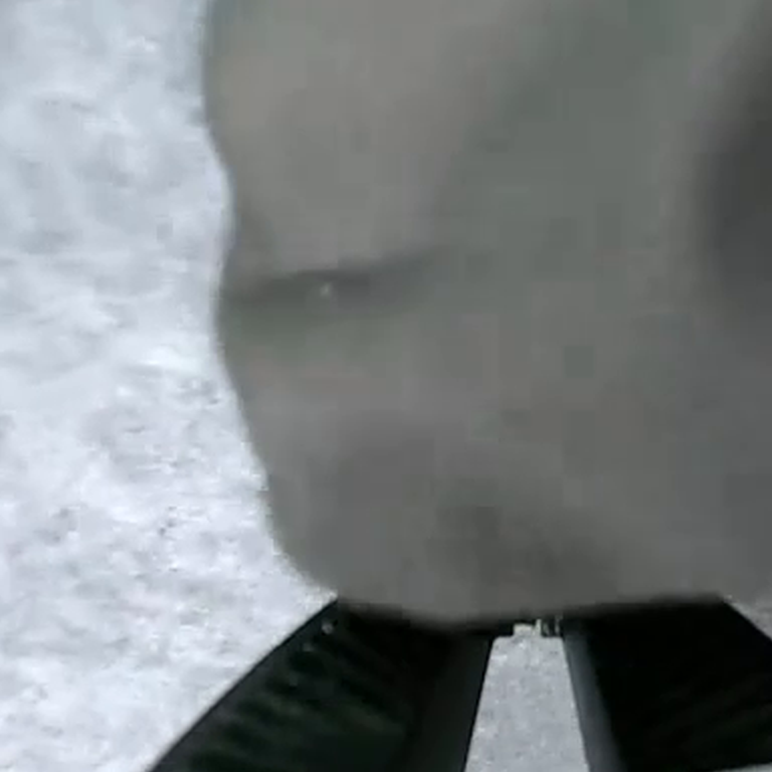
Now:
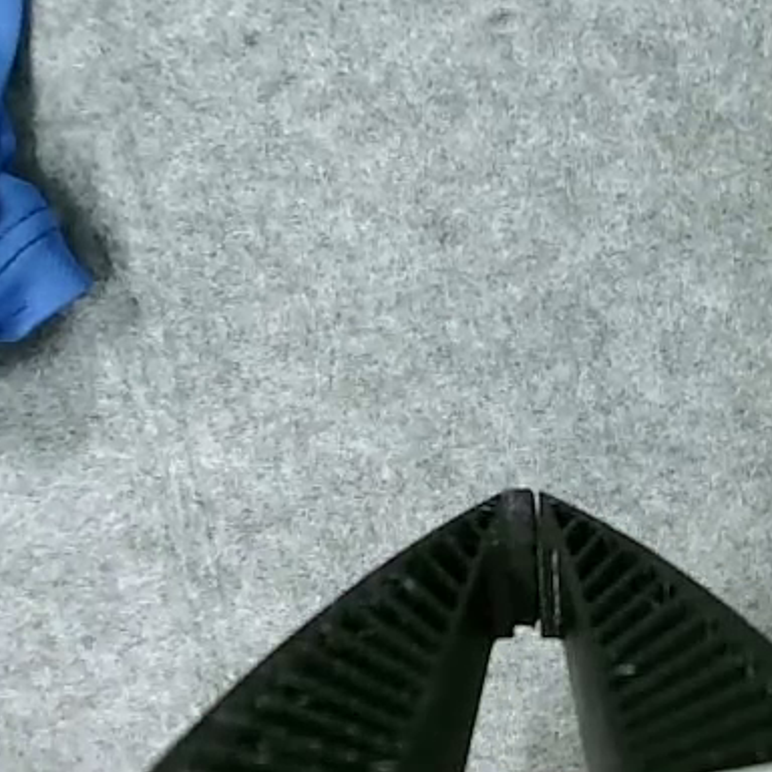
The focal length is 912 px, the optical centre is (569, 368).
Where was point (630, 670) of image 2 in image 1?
on the gripper
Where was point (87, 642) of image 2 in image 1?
out of view
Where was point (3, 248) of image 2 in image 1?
out of view
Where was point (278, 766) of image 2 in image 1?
on the gripper
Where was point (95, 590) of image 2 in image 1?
out of view
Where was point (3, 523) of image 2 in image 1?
out of view
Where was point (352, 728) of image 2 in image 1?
on the gripper
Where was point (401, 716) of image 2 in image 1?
on the gripper
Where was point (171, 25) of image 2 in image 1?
out of view
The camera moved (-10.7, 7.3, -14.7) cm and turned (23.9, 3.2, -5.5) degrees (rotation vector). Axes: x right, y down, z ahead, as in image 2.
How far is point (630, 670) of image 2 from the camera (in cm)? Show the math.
Same point in image 1: it moves with the camera, so can't triangulate
Estimated depth ≈ 9.3 cm
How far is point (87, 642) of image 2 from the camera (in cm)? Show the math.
Same point in image 1: out of view, so can't triangulate
Estimated depth ≈ 29.1 cm
